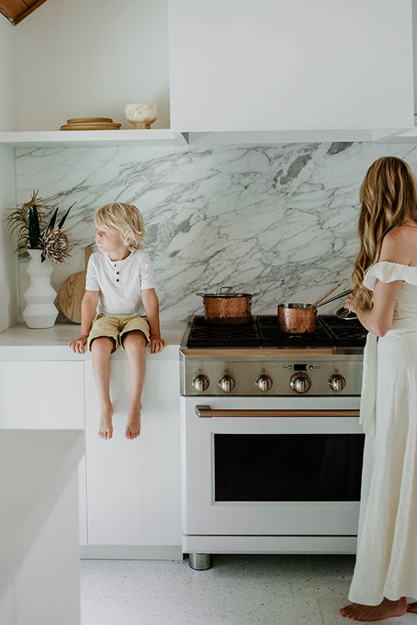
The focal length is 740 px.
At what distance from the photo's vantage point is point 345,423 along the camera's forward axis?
269 cm

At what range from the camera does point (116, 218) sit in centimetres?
293

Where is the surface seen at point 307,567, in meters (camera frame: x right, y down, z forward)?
(0.38, 0.99, 2.89)

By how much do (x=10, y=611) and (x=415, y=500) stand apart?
1.72 metres

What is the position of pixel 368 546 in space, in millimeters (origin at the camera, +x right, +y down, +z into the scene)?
(527, 770, 2442)

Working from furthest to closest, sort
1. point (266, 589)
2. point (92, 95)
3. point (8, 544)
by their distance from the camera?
point (92, 95), point (266, 589), point (8, 544)

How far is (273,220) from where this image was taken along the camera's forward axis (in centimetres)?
337

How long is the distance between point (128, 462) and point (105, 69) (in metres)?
1.76

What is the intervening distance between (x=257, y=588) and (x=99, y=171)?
1910 millimetres

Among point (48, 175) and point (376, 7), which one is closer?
point (376, 7)

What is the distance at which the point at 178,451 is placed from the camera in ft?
9.36

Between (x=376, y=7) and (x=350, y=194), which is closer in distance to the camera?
(x=376, y=7)

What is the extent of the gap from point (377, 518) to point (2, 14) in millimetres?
2540

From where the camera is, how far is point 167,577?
9.24ft

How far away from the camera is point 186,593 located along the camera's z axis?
2.69 meters

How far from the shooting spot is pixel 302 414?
2.68m

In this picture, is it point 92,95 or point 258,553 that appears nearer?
point 258,553

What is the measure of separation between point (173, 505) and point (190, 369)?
581 millimetres

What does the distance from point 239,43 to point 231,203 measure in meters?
0.80

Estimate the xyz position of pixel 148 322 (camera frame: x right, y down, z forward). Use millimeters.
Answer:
(-239, 40, 2950)

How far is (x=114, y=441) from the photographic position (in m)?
2.84

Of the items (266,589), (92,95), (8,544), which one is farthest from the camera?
(92,95)

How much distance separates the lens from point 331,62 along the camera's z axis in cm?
276
